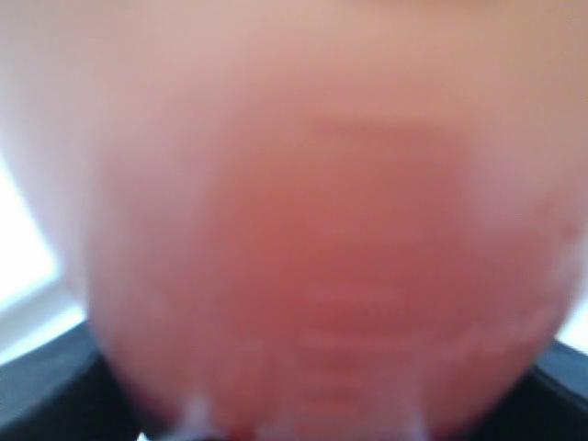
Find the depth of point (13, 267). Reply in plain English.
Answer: The distance between the lens and point (13, 267) is 6.8 inches.
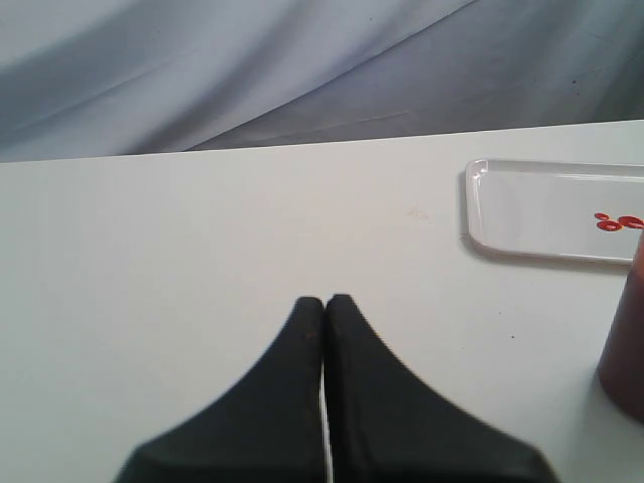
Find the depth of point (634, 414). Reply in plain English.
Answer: The distance between the lens and point (634, 414) is 11.8 inches.
